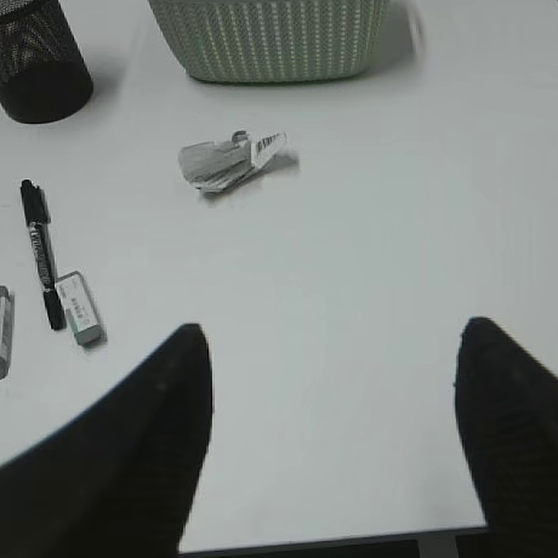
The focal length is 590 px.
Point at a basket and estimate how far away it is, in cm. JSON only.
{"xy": [234, 29], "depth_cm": 44.6}
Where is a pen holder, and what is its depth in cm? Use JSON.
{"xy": [7, 17], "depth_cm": 41.2}
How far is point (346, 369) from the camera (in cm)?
34.8
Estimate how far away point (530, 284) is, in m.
0.382
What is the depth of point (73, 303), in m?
0.368
